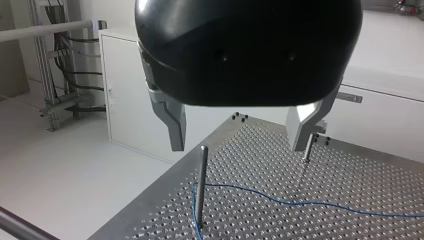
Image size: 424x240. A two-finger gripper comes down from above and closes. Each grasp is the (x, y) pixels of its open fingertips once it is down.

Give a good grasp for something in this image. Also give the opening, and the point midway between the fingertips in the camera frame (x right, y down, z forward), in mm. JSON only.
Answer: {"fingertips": [[192, 170], [212, 157]], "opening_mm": 48, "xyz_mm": [-19, 52, 455]}

